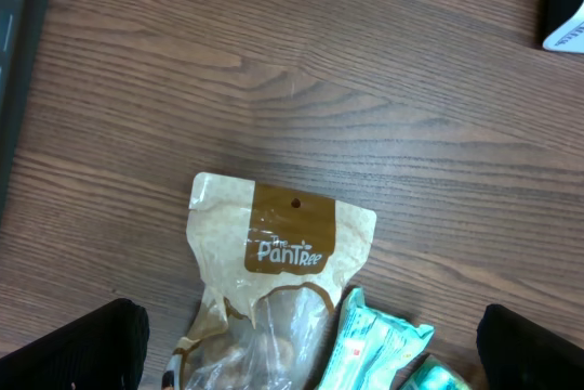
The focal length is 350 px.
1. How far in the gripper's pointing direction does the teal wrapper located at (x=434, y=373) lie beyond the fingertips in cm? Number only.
12.7
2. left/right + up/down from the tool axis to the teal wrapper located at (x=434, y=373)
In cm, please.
right: 10.5 and down: 18.9
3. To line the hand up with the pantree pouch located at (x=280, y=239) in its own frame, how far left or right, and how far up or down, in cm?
left: 2.0 and down: 6.8
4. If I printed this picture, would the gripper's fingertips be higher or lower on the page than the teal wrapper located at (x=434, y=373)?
higher
